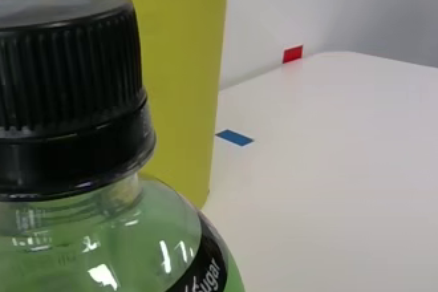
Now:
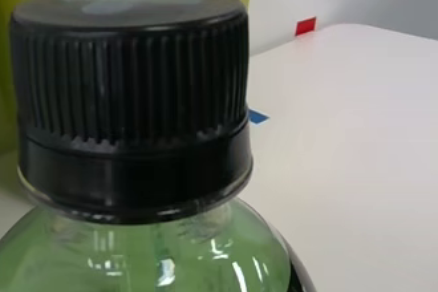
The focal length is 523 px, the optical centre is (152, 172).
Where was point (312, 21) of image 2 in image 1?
[299, 49]
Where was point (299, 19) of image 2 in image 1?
[286, 47]
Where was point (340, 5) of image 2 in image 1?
[325, 34]
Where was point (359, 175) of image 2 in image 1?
[338, 195]
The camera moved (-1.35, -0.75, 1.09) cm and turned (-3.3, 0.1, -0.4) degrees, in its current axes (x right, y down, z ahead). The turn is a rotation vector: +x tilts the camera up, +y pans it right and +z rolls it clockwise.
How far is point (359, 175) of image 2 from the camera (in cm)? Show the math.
Match in image 1: (338, 195)
Lens distortion: small
Corrected for the turn = (338, 195) rotated by (3.3, -0.1, 0.4) degrees = (337, 166)
Parallax in x = 337 - 359 = -22 px
Pixels from centre = 337 - 152 = 185 px
Depth = (focal length · move right - pixels from centre · move ahead) / parallax = (523 · (-1.35) - 185 · 1.09) / (-22) = (-706.05 - 201.65) / (-22) = -907.7 / (-22) = 41.3 cm
